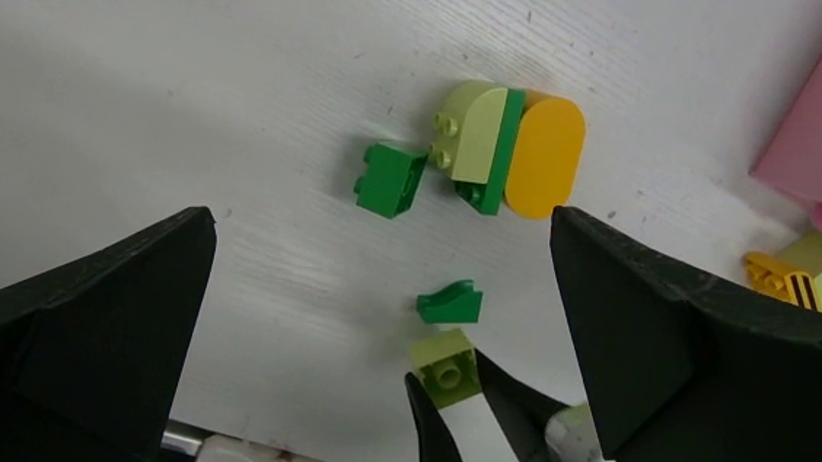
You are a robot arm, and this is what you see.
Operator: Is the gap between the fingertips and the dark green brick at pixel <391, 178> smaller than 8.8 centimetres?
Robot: nope
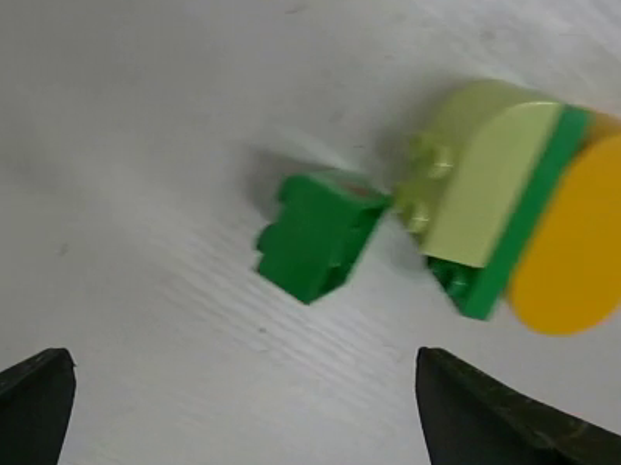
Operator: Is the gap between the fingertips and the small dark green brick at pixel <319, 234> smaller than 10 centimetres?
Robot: yep
